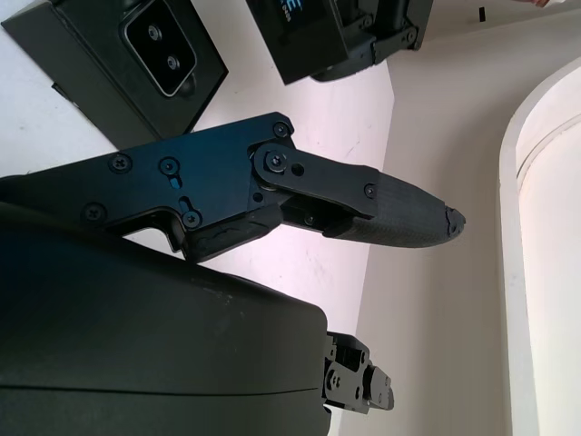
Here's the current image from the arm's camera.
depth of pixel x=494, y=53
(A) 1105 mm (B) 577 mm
(A) 1105 mm
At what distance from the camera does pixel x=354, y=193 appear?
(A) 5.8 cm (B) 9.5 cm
(B) 9.5 cm
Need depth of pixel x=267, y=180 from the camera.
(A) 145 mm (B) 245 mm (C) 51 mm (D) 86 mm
(D) 86 mm
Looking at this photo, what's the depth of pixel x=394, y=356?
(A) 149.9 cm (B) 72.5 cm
(B) 72.5 cm
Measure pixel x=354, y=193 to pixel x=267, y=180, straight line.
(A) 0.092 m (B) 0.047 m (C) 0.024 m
(C) 0.024 m
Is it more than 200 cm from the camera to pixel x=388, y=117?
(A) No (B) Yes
(A) No
